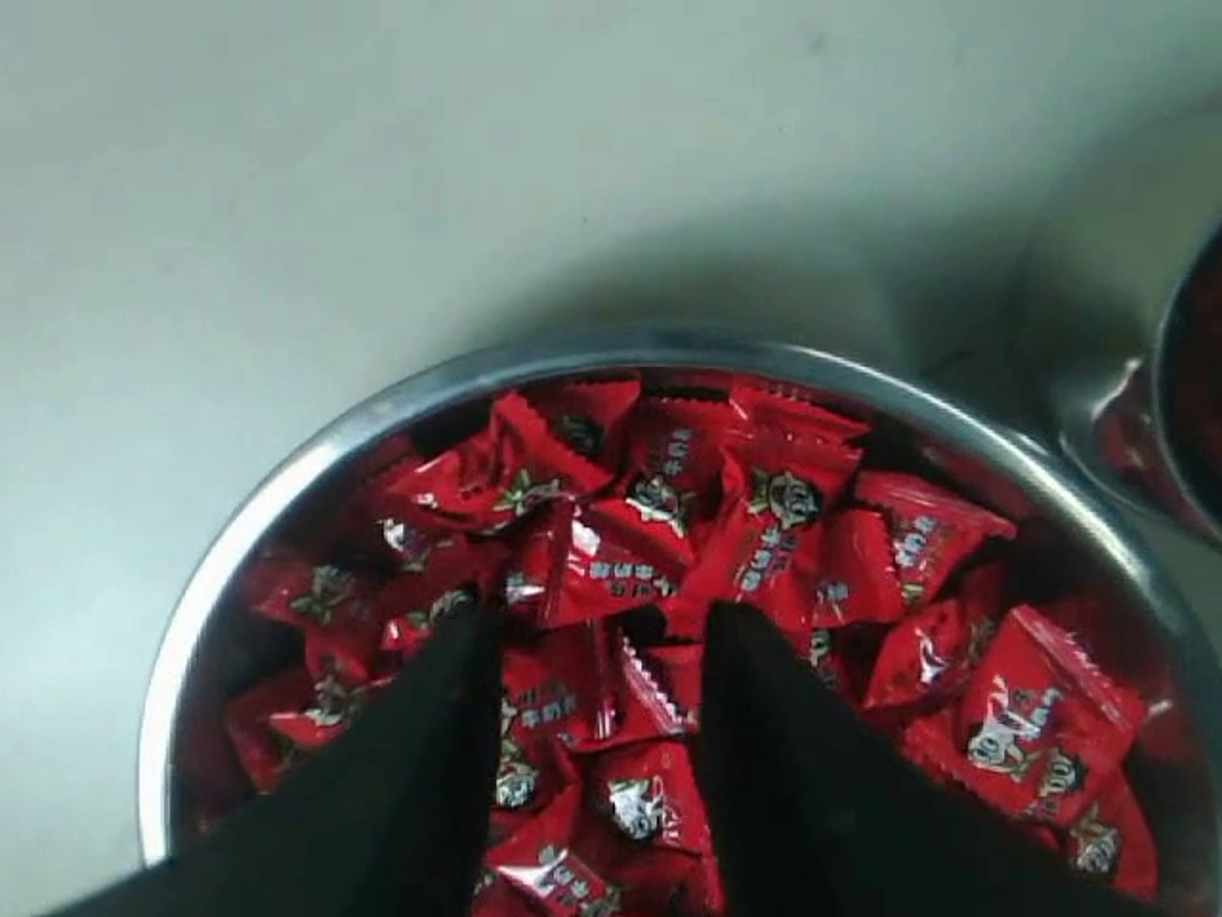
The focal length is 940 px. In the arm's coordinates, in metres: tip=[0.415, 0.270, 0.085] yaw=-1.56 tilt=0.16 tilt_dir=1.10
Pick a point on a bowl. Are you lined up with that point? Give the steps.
Bowl: pixel (1142, 639)
Spot straight below the gripper: (654, 467)
Error right in the image ≈ 0.095 m
Error up in the image ≈ -0.024 m
Image right, in the arm's axes = (cos(yaw), sin(yaw)) = (cos(-1.56), sin(-1.56)) = (0.011, -1.000)
Image up, in the arm's axes = (-sin(yaw), cos(yaw)) = (1.000, 0.011)
Move = error right * image right + error up * image up = 0.095 * (0.011, -1.000) + (-0.024) * (1.000, 0.011) = (-0.023, -0.095) m
Goal = tip + move = (0.415, 0.270) + (-0.023, -0.095) = (0.392, 0.175) m
Distance to move = sqrt((-0.023)^2 + (-0.095)^2) = 0.098 m
Lined up (within 0.02 m)? 0.098 >= 0.02, so no
